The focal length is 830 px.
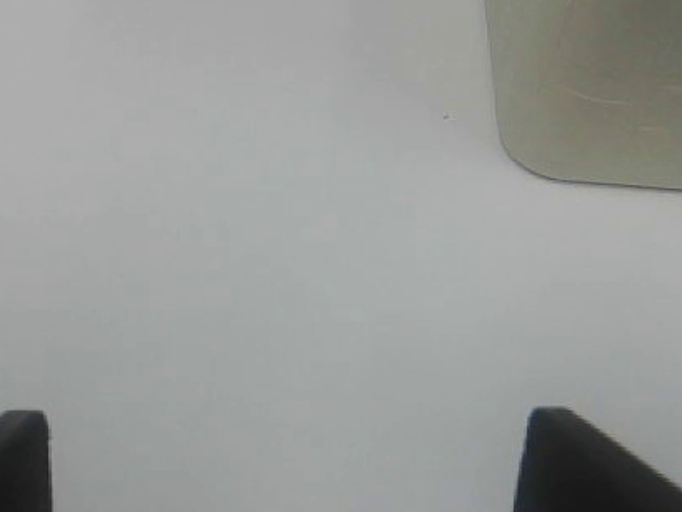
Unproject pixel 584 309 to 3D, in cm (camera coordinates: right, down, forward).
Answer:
(10.9, 2.4, 38.5)

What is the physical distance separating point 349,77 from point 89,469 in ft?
0.811

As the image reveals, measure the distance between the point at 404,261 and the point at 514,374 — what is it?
0.071 metres

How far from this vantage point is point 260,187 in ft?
1.345

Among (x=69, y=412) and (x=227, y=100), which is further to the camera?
(x=227, y=100)

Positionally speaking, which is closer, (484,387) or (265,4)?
(484,387)

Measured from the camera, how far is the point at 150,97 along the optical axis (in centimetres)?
43.8

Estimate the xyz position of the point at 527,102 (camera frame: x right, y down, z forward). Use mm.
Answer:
(86, -71, 394)

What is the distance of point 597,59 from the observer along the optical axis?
0.351 m

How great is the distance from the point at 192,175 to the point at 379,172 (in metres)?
0.094

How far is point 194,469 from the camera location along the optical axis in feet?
1.080

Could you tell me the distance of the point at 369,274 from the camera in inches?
15.22

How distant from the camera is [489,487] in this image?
335 millimetres

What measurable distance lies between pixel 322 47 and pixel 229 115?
0.073 metres

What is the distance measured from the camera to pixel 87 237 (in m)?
0.386

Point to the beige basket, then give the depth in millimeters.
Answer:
[651, 34], 336 millimeters

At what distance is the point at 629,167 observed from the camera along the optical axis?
0.413 meters
